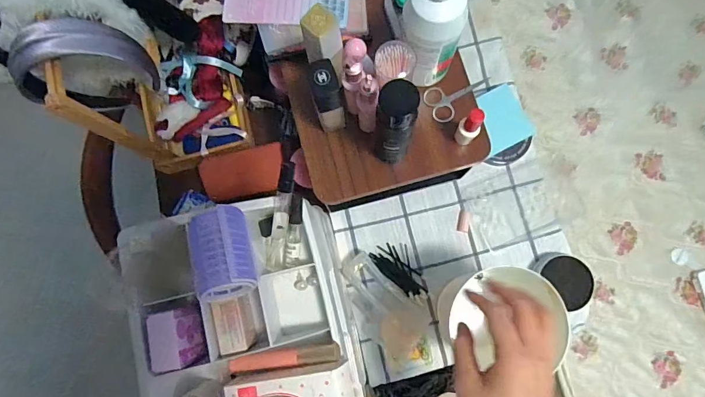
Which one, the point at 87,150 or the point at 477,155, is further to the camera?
the point at 87,150

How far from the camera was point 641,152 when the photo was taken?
973 mm

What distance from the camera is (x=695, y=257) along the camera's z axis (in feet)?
3.053

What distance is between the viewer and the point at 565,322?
437 mm

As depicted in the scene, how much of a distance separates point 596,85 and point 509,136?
0.571m

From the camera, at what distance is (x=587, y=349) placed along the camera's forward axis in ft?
2.982

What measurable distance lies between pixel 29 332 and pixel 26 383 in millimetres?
181

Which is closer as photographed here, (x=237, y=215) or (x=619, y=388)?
(x=237, y=215)

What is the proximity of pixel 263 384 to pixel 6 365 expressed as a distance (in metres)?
1.672

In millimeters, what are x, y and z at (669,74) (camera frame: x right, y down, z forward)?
(797, -312, 1007)

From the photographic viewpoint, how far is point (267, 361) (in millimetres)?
390

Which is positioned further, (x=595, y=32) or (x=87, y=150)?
(x=595, y=32)

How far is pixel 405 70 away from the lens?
0.413 meters

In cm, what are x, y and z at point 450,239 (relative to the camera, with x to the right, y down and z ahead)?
(14.8, 6.3, 61.2)

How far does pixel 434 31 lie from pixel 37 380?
1904 mm

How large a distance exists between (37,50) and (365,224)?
0.436 m

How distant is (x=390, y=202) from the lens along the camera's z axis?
626mm

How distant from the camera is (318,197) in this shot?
48.0 cm

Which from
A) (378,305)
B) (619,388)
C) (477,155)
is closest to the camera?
(477,155)

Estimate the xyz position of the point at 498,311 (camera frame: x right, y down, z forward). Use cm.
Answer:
(12.5, 9.6, 34.3)

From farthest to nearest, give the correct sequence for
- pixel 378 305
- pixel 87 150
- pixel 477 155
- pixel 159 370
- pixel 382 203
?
pixel 87 150, pixel 382 203, pixel 378 305, pixel 477 155, pixel 159 370

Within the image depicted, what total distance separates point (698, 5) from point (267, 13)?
1169 millimetres

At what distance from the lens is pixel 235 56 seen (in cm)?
62.4
